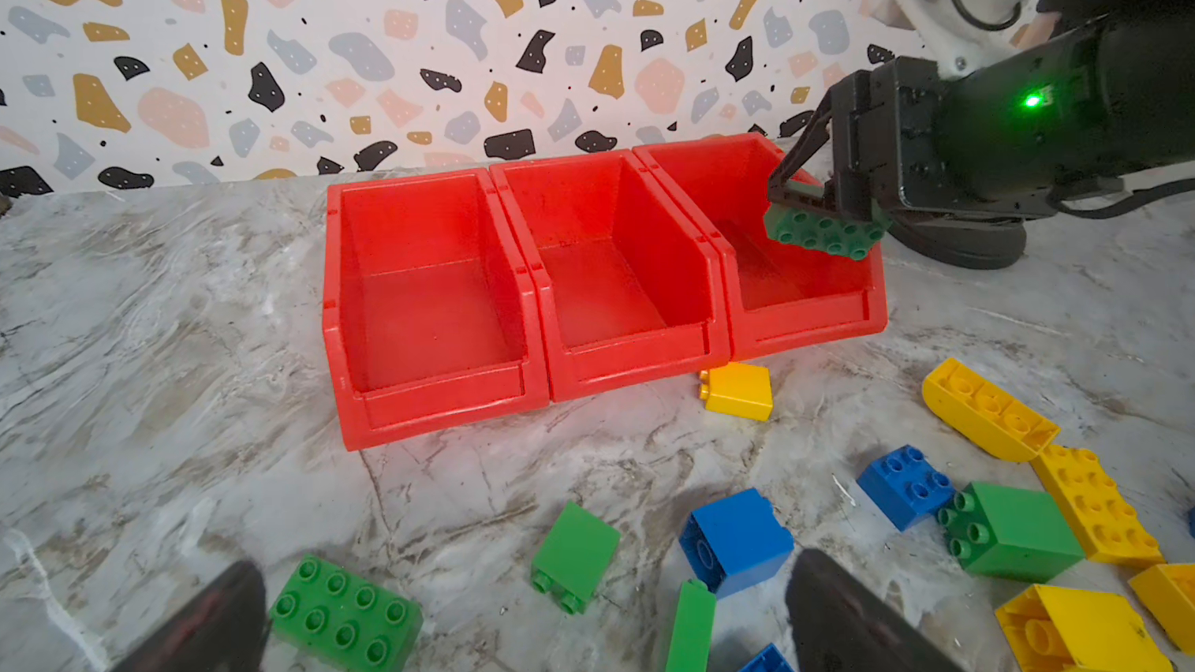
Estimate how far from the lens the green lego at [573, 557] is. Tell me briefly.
Roughly 267 millimetres.

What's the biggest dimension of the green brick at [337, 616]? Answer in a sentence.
My estimate is 66 millimetres.

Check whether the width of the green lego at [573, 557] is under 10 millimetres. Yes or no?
No

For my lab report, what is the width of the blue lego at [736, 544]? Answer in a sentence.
My estimate is 49 millimetres.

